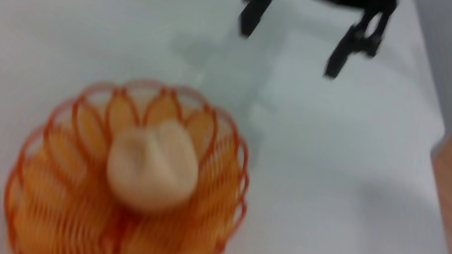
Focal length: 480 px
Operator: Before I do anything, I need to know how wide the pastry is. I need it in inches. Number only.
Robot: 2.2
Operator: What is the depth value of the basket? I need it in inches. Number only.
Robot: 10.9
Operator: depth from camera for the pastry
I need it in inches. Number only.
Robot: 11.0
